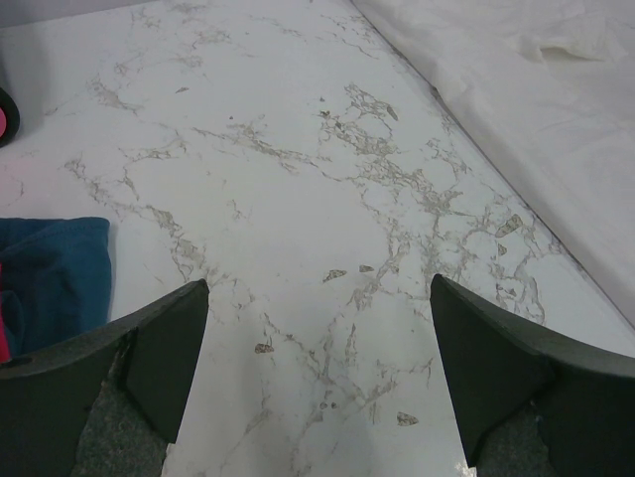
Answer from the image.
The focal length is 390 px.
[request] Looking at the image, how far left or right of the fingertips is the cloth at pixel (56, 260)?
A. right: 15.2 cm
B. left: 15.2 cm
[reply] B
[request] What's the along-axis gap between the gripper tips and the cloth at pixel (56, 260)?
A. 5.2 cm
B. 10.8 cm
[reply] A
